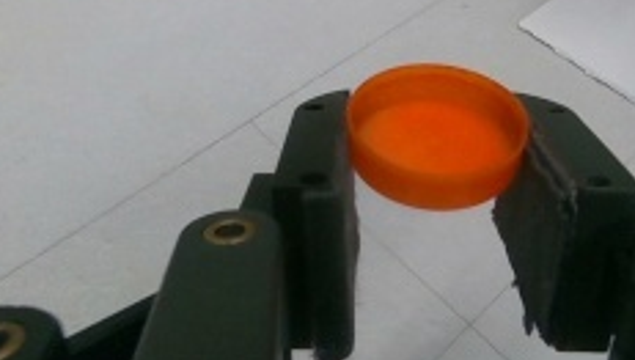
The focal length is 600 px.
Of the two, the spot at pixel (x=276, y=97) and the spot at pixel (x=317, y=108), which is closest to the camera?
spot at pixel (x=317, y=108)
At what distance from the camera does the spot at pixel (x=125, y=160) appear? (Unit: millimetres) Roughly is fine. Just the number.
184
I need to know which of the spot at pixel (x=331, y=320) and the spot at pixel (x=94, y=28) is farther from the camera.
spot at pixel (x=94, y=28)
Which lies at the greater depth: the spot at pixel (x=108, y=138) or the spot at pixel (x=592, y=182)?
spot at pixel (x=108, y=138)
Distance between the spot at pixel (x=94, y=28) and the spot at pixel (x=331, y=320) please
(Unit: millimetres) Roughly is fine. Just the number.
168
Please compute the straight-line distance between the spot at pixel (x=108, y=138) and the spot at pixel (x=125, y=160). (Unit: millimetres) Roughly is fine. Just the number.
10
